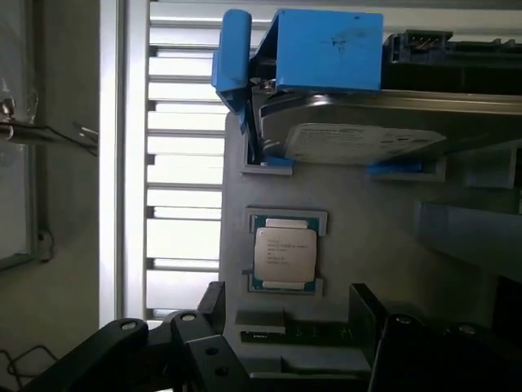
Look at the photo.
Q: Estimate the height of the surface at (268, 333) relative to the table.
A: 2.9 centimeters
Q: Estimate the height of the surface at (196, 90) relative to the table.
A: 0.0 centimeters
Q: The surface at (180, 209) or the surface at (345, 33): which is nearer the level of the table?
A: the surface at (180, 209)
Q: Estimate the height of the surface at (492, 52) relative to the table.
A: 15.5 centimeters
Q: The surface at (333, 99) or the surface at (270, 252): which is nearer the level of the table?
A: the surface at (270, 252)
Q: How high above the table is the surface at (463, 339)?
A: 15.0 centimeters
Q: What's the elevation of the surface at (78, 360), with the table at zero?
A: 16.7 centimeters
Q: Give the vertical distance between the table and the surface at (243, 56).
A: 16.5 centimeters
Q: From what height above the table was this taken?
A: 24.0 centimeters
